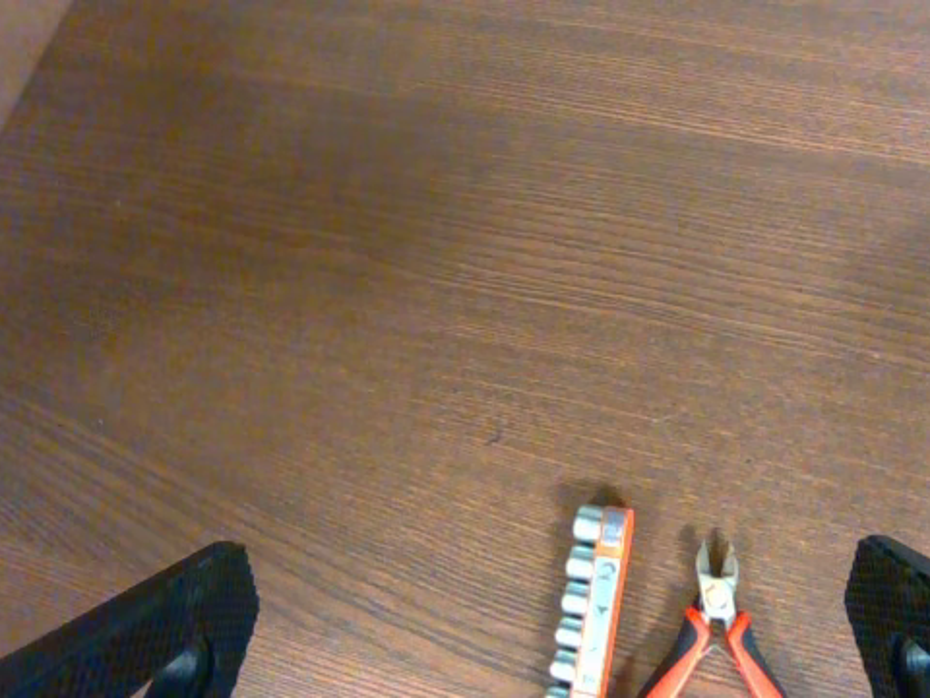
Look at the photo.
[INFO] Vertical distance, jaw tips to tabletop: 18 cm
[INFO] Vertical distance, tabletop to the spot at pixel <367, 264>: 0 cm
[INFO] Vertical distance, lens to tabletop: 28 cm
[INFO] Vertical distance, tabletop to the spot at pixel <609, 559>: 2 cm
